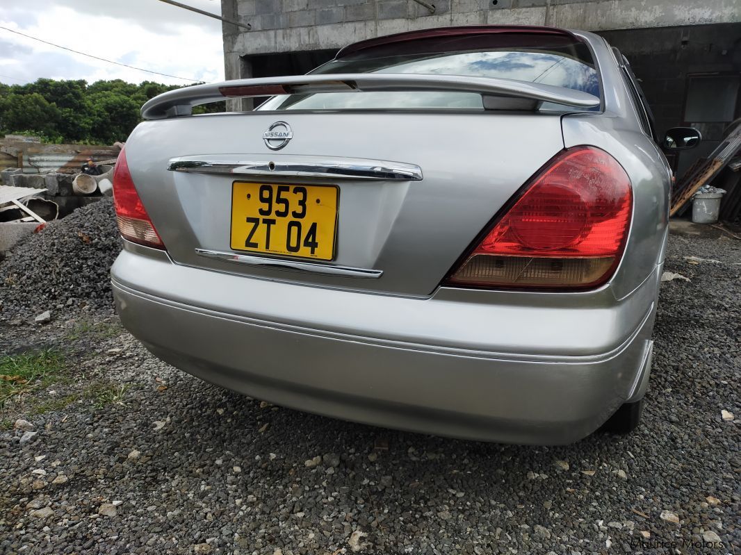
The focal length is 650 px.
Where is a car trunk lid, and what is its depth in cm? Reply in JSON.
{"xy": [370, 176], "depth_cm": 181.7}
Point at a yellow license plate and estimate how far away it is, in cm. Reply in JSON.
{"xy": [284, 219], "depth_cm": 196.4}
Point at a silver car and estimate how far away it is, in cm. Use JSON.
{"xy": [409, 235], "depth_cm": 179.9}
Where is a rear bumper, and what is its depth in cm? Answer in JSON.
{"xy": [401, 349], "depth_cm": 179.2}
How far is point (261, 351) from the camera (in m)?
1.99
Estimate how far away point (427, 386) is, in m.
1.80
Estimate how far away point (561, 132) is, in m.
1.75
